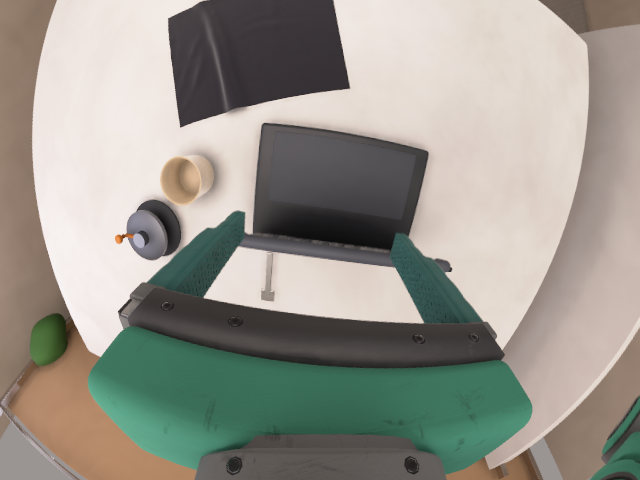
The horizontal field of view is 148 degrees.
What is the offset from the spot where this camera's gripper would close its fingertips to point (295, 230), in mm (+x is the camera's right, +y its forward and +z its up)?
(-51, 305, 16)

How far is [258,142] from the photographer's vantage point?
46.4cm

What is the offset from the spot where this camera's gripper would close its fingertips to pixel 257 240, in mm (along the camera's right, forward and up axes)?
(-68, 57, -5)

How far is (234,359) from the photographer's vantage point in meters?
0.06

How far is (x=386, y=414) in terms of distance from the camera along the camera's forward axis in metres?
0.05

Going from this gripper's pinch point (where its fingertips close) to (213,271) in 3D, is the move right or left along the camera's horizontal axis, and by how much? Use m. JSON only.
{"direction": "left", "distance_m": 0.065}

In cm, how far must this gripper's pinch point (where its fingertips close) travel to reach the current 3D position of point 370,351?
14.8

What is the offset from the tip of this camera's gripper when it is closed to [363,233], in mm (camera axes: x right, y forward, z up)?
(91, 307, 9)

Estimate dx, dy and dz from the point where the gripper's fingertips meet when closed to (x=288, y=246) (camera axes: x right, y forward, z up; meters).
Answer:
(-0.034, 0.059, -0.011)

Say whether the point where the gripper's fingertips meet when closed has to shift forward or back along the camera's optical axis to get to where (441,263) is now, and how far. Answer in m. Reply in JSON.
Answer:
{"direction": "forward", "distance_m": 0.070}

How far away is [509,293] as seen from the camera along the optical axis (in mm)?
616

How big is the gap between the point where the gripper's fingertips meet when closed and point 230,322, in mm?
146

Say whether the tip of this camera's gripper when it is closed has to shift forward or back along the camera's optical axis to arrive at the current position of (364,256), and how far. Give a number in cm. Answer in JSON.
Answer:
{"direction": "forward", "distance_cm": 6.3}

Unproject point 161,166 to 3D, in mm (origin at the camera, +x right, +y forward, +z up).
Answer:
(-368, 476, 170)

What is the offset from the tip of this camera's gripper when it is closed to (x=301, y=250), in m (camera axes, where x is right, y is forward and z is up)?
(-0.020, 0.060, -0.016)

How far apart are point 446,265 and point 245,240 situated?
0.790 feet

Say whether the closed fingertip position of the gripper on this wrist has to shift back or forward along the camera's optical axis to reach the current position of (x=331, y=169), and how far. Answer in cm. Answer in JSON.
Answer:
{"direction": "forward", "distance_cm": 25.3}

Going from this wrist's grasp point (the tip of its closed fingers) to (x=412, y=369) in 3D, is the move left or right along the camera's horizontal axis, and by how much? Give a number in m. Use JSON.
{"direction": "right", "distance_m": 0.026}
